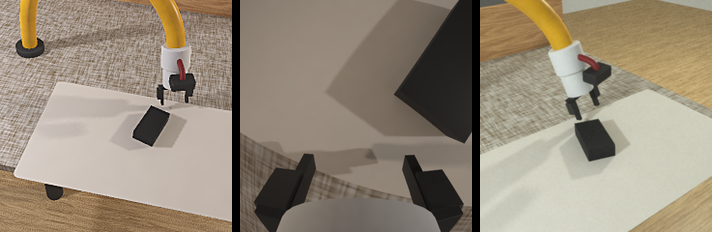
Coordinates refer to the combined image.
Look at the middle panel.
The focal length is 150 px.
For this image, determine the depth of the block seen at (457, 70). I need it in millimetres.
78 mm.
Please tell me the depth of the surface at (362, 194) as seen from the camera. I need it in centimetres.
12.1 cm.
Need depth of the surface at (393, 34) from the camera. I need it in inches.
4.3 in.
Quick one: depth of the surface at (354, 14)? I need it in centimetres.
11.2 cm.
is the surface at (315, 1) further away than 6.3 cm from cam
Yes.
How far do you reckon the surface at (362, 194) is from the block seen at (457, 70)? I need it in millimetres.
120 mm.
